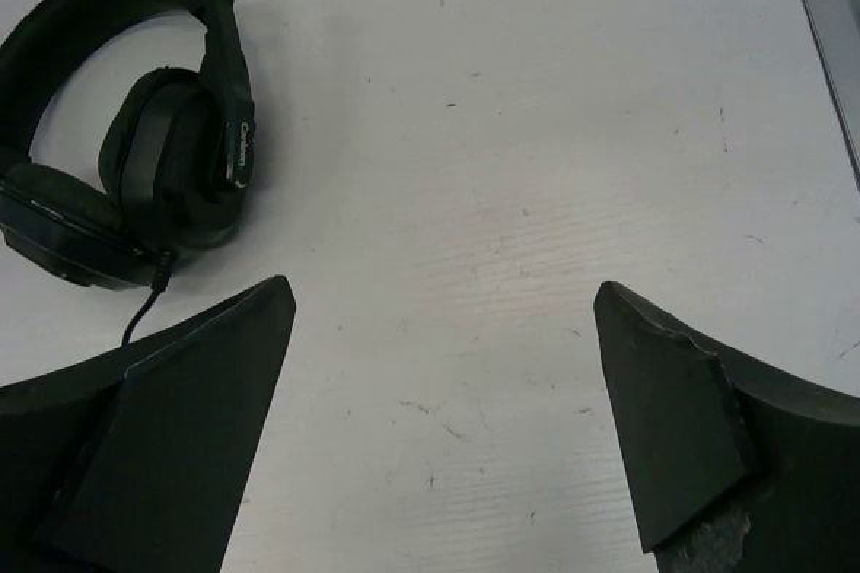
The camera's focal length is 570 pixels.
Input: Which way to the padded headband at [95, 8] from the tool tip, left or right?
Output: Left.
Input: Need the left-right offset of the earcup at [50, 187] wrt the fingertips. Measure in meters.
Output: 0.190 m left.
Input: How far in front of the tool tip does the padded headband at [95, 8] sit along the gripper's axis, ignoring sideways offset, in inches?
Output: 9.3 in.
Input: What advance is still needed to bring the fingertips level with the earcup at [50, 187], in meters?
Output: 0.100 m.
